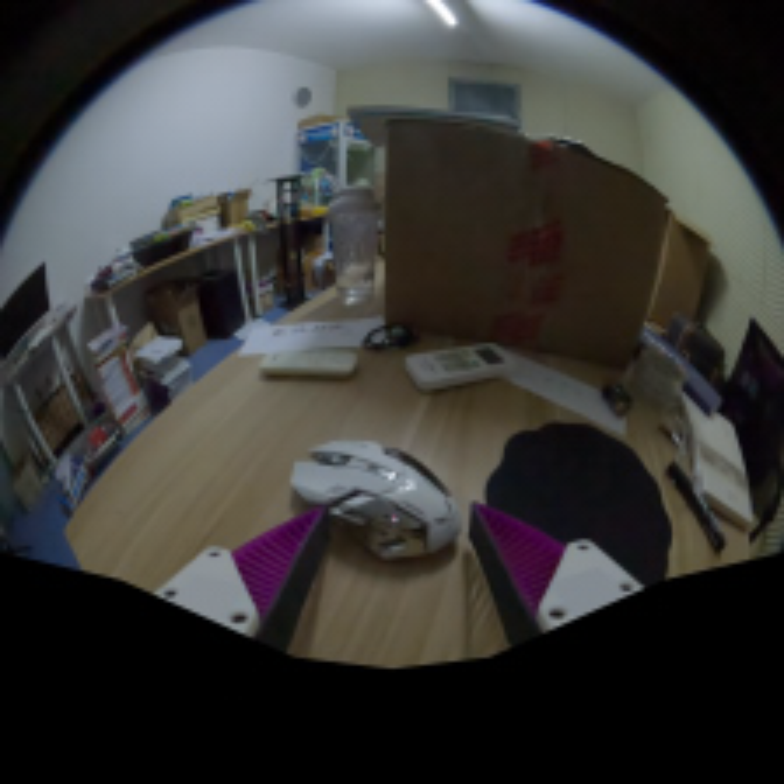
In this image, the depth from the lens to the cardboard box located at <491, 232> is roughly 13.2in.
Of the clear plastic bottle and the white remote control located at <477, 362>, the clear plastic bottle is taller.
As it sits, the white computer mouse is 2.0in tall.
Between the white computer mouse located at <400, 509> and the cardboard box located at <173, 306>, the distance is 83.1in.
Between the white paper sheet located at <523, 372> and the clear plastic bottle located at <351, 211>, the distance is 14.6in.
